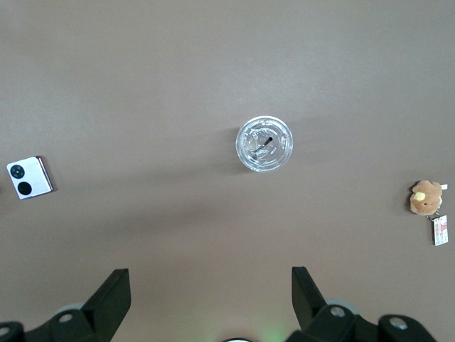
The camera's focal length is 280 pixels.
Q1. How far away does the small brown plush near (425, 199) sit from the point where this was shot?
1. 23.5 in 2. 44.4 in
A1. 1.

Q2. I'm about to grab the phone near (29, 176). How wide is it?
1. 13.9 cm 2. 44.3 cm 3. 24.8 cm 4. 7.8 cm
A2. 4.

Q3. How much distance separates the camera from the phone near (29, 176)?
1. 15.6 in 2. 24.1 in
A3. 2.

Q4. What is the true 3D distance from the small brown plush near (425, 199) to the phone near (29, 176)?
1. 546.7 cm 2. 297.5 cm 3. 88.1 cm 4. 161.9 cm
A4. 3.

